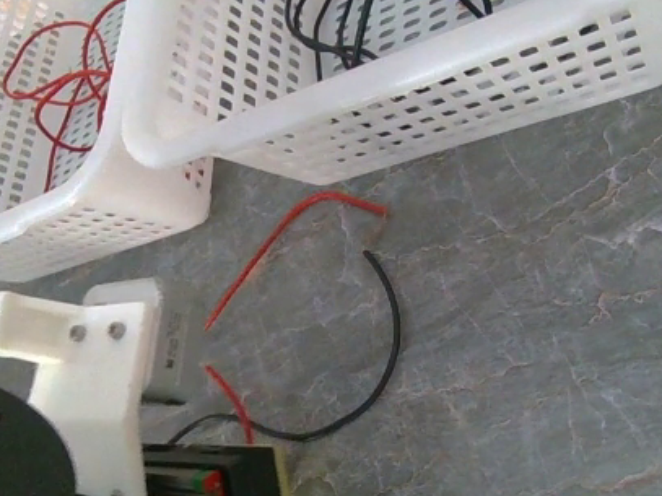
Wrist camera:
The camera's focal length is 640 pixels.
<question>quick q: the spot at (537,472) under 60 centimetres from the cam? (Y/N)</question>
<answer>Y</answer>
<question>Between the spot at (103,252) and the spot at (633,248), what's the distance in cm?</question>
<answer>32.4</answer>
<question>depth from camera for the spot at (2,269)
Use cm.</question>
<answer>42.5</answer>
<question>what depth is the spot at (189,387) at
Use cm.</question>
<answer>22.8</answer>
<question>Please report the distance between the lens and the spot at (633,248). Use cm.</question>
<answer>25.2</answer>
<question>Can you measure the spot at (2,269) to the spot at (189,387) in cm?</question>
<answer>25.8</answer>
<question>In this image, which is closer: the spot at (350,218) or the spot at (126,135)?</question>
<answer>spot at (126,135)</answer>
